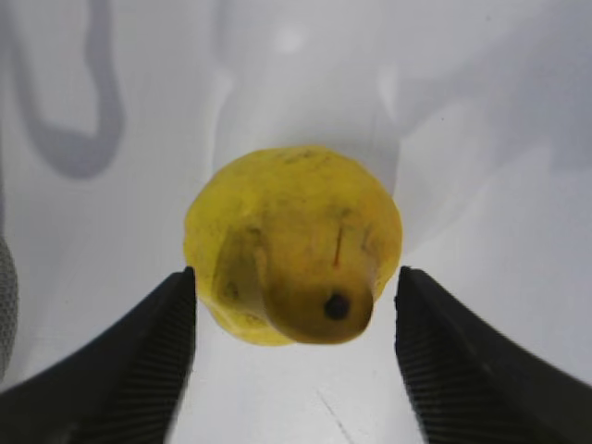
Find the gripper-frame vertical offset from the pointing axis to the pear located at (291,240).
Looks like 1.4 centimeters up.
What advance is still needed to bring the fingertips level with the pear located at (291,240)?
I'd say 0.8 centimeters.
